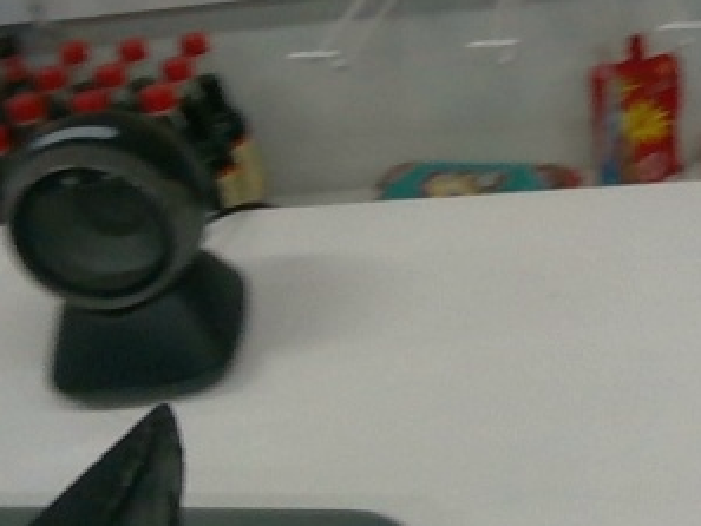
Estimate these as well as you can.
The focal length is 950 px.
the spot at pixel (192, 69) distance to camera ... 40.8 inches
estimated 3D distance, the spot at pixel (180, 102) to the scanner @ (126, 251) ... 19.5 inches
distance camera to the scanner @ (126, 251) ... 18.0 inches
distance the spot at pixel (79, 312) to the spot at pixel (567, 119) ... 28.4 inches
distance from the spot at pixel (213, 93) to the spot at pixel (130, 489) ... 37.6 inches
